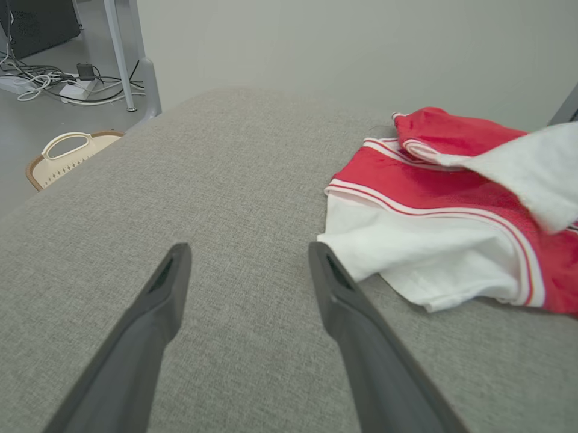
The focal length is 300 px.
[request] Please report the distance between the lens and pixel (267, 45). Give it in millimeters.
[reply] around 675 mm
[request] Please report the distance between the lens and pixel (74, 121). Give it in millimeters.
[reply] around 1023 mm
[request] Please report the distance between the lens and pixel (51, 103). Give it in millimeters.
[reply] around 1092 mm
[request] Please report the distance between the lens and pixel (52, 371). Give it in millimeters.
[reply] around 124 mm
